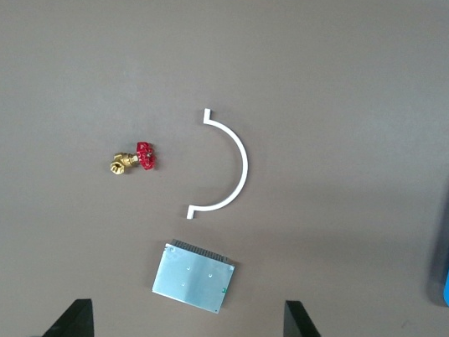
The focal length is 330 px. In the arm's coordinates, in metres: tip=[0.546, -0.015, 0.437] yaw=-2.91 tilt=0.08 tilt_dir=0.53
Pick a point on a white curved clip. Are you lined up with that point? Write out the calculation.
White curved clip: pixel (209, 121)
Spot straight below the gripper: (220, 204)
Gap right in the image ≈ -0.017 m
Gap up in the image ≈ 0.146 m
Image right, in the arm's axes = (cos(yaw), sin(yaw)) = (cos(-2.91), sin(-2.91)) = (-0.973, -0.230)
Image up, in the arm's axes = (-sin(yaw), cos(yaw)) = (0.230, -0.973)
Move = gap right × image right + gap up × image up = -0.017 × (-0.973, -0.230) + 0.146 × (0.230, -0.973) = (0.050, -0.138) m
Goal = tip + move = (0.546, -0.015) + (0.050, -0.138) = (0.596, -0.153) m
Distance to move = √(0.050² + (-0.138)²) = 0.147 m
Lined up (within 0.02 m)? 0.147 ≥ 0.02, so no
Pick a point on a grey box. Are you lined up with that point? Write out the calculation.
Grey box: pixel (193, 276)
Spot straight below the gripper: (220, 204)
Gap right in the image ≈ -0.049 m
Gap up in the image ≈ -0.130 m
Image right, in the arm's axes = (cos(yaw), sin(yaw)) = (cos(-2.91), sin(-2.91)) = (-0.973, -0.230)
Image up, in the arm's axes = (-sin(yaw), cos(yaw)) = (0.230, -0.973)
Move = gap right × image right + gap up × image up = -0.049 × (-0.973, -0.230) + (-0.130) × (0.230, -0.973) = (0.018, 0.138) m
Goal = tip + move = (0.546, -0.015) + (0.018, 0.138) = (0.564, 0.123) m
Distance to move = √(0.018² + 0.138²) = 0.139 m
Lined up (within 0.02 m)? 0.139 ≥ 0.02, so no
